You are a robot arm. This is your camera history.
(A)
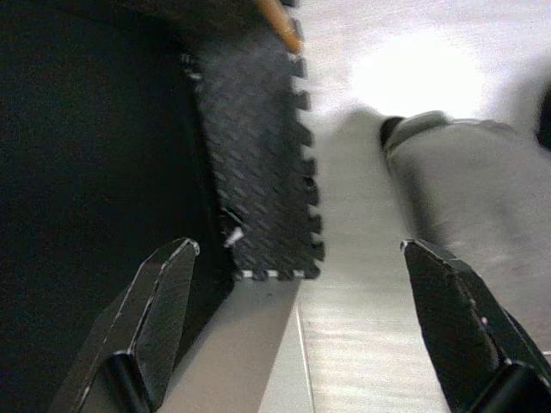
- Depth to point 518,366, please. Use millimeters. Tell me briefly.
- 64 millimetres, roughly.
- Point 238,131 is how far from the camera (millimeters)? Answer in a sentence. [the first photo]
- It's roughly 640 millimetres from the lens.
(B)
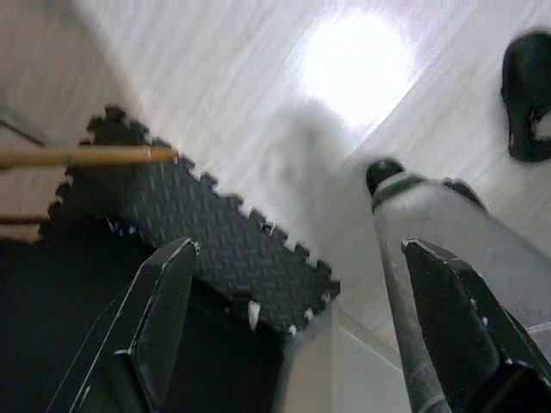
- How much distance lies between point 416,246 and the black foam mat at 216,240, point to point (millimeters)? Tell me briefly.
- Straight line: 650 millimetres.
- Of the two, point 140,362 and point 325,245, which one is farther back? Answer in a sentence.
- Point 325,245 is deeper.
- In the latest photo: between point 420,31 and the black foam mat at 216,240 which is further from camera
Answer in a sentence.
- The more distant is the black foam mat at 216,240.
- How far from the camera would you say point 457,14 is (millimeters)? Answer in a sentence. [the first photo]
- Its depth is about 523 millimetres.
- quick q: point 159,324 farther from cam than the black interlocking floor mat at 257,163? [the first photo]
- Nope
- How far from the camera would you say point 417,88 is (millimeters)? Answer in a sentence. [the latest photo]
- That's 602 millimetres.
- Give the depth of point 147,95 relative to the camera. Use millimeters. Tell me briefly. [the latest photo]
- Roughly 667 millimetres from the viewpoint.
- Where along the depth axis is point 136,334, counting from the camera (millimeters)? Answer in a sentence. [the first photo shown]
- It's about 69 millimetres away.
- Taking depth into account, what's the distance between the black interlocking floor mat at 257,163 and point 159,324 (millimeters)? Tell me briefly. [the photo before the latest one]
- Around 583 millimetres.
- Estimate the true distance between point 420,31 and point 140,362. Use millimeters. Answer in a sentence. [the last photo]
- I'd say 652 millimetres.
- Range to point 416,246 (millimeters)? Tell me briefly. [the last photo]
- 109 millimetres from the camera.
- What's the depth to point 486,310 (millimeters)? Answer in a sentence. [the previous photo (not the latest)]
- I'd say 74 millimetres.
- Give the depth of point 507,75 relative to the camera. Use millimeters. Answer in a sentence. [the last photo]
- It's 566 millimetres away.
